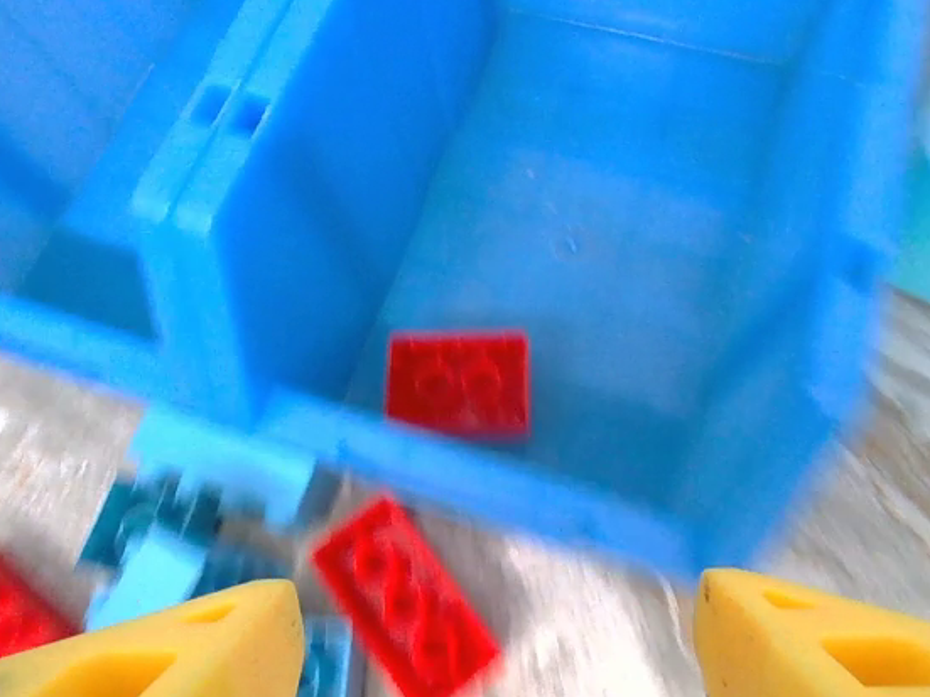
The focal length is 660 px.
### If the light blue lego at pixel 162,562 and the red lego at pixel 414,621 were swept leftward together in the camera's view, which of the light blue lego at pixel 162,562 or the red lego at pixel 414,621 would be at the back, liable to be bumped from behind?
the red lego

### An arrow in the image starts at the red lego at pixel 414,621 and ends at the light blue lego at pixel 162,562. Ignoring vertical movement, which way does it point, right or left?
left

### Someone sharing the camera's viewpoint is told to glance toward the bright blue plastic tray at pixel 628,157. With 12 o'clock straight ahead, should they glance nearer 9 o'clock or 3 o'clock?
3 o'clock

